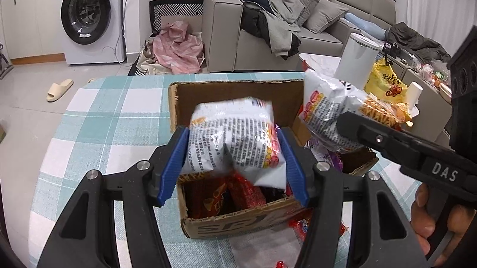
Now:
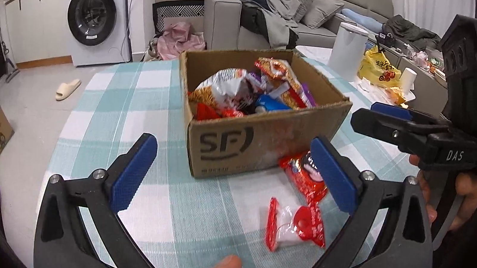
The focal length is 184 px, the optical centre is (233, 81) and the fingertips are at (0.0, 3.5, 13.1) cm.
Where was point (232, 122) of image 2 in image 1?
[238, 216]
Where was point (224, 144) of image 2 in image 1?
[227, 227]
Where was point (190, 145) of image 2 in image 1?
[185, 231]
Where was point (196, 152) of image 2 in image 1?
[193, 231]
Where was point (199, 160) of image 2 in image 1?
[197, 234]
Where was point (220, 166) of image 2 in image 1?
[221, 233]
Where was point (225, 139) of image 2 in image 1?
[229, 225]
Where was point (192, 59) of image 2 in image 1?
[184, 91]
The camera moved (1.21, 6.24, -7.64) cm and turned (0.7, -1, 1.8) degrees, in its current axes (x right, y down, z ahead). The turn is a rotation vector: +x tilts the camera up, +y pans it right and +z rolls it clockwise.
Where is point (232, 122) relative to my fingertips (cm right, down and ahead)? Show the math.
Same point in image 1: (238, 216)
Lens distortion: too large to triangulate
Depth by eye ≈ 18.7 cm
Right of the camera = (x − centre x) × depth ÷ focal length = (232 − 233) × 18.7 ÷ 184 = -0.1 cm
Down from the camera = (y − centre y) × depth ÷ focal length = (122 − 81) × 18.7 ÷ 184 = 4.2 cm
Offset = (right, down, depth) − fingertips = (-0.1, 4.2, 18.7) − (0.0, 3.5, 13.1) = (-0.1, 0.7, 5.6) cm
If I closed now, would that point be between the fingertips? no
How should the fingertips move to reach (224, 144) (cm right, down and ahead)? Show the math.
Same point in image 1: (227, 227)
Lens distortion: too large to triangulate
Depth by eye ≈ 20.6 cm
Right of the camera ≈ -1.1 cm
Down from the camera ≈ 7.4 cm
Offset = (right, down, depth) − fingertips = (-1.1, 7.4, 20.6) − (0.0, 3.5, 13.1) = (-1.1, 3.9, 7.5) cm
If I closed now, would that point be between the fingertips? no
